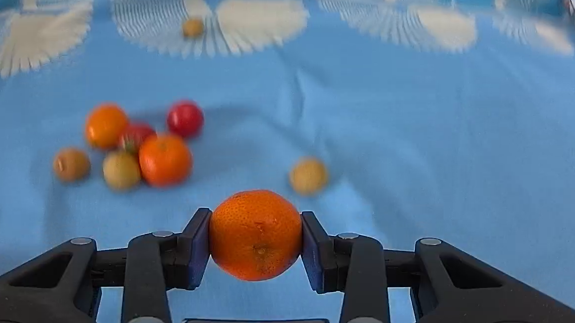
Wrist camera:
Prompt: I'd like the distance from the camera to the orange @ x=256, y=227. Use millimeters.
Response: 119

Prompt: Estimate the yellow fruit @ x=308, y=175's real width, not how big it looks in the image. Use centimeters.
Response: 2.7

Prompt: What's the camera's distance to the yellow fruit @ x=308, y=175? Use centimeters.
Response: 24.7

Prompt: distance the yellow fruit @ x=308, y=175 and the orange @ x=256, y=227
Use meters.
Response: 0.134

